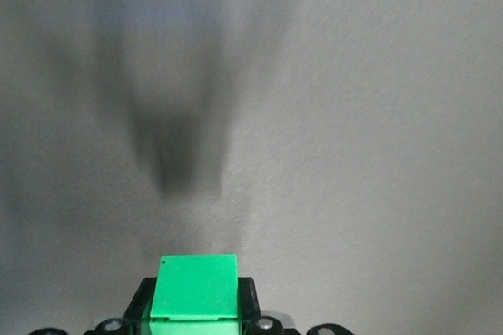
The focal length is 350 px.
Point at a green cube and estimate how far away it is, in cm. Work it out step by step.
Location: (194, 320)
Endpoints: (149, 314), (237, 311)
Apparent span = √((237 - 149)² + (314 - 311)²) = 88 px
True span ≈ 3.3 cm
Depth = focal length · true span / apparent span = 350 · 3.3 / 88 = 13.1 cm
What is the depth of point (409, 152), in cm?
19.5
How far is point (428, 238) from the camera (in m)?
0.228
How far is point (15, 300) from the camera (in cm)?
25.2
